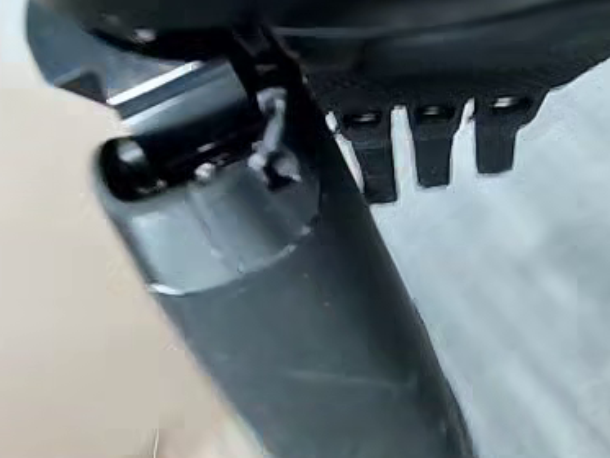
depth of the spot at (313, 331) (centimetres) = 7
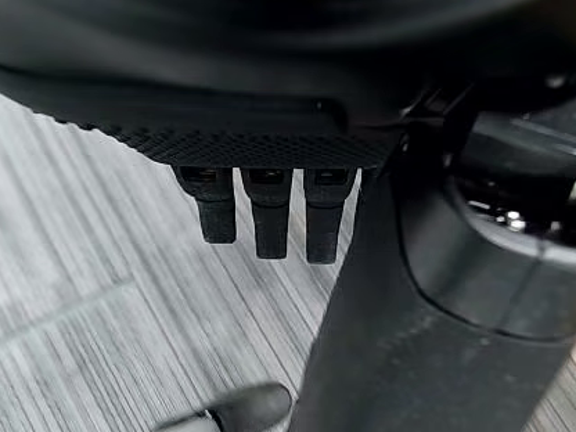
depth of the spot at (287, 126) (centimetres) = 6
